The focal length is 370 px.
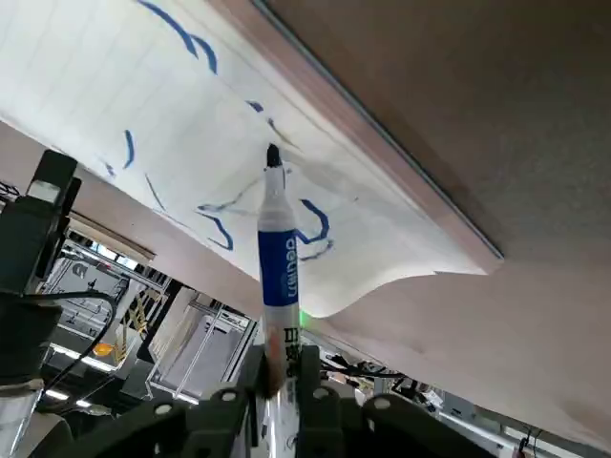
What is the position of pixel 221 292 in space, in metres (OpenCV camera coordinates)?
(-0.214, 0.156, 0.931)

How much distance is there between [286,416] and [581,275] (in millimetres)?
122

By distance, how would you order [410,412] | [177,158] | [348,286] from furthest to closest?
[348,286] > [177,158] > [410,412]

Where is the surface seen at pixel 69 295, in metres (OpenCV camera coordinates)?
(-0.190, 0.052, 0.293)

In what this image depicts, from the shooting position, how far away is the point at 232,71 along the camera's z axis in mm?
102

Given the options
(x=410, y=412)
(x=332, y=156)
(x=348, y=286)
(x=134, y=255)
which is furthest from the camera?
(x=134, y=255)

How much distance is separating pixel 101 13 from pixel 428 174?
108 mm

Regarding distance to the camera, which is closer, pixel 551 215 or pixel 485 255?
pixel 551 215

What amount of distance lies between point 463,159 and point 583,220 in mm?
41

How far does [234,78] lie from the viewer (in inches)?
4.12

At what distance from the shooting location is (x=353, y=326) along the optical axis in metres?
0.500

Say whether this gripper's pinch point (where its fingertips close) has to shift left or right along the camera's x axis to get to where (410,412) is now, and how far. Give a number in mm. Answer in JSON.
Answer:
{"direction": "right", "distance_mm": 36}

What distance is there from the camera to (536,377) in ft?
1.014

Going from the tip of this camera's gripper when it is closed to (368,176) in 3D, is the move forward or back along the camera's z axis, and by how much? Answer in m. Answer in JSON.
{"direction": "back", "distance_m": 0.035}

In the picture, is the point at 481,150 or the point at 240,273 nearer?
the point at 481,150

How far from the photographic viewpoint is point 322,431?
84 mm

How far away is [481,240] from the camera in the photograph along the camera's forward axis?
13.8 centimetres

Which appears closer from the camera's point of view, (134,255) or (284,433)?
(284,433)

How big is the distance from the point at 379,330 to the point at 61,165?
352mm

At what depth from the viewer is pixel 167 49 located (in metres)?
0.105

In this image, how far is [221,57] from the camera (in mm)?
100

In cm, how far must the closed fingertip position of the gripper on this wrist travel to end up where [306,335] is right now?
74.6

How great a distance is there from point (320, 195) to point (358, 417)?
0.079 meters

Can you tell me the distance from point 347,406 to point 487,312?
144mm

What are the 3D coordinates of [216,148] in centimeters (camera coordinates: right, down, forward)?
(-3.6, -3.3, 14.8)

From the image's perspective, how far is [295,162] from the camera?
13.2 cm

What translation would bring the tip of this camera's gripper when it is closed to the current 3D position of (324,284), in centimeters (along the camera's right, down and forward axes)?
(2.0, -1.9, 8.8)
